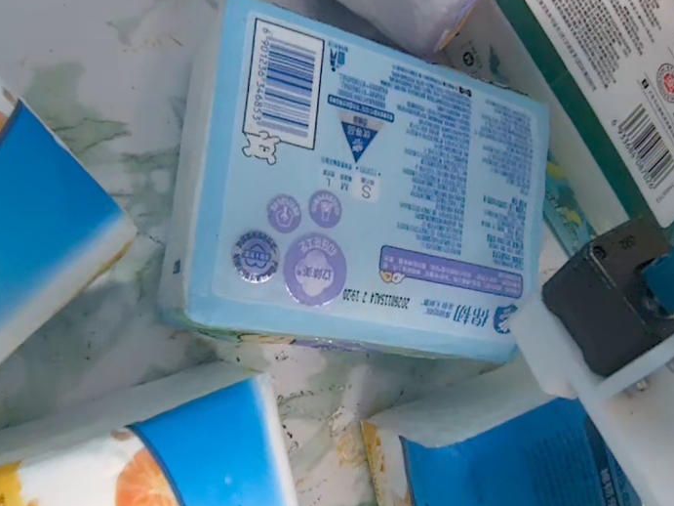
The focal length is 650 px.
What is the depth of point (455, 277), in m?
0.240
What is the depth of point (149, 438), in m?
0.182
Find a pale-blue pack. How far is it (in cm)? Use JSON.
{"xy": [360, 180], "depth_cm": 22.6}
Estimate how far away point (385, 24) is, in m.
0.267
